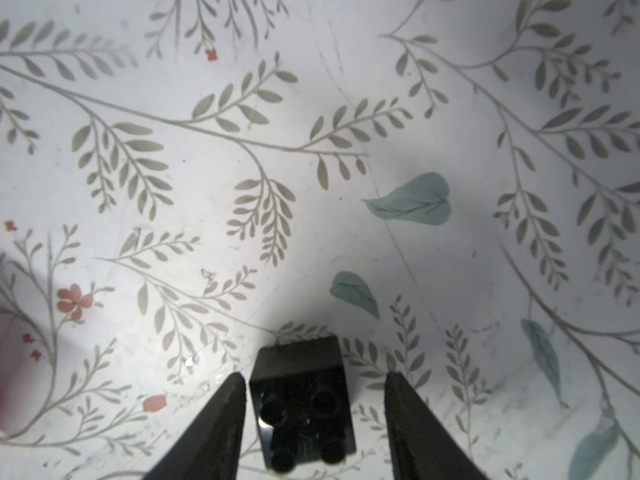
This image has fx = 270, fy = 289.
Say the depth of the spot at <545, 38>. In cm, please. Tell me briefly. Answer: Estimated at 9.4 cm.
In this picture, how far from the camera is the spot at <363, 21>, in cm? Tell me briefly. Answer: About 9.1 cm.
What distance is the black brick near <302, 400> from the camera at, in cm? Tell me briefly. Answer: The depth is 8.9 cm.
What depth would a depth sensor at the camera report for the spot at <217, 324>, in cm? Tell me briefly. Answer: The spot at <217, 324> sits about 10.4 cm away.
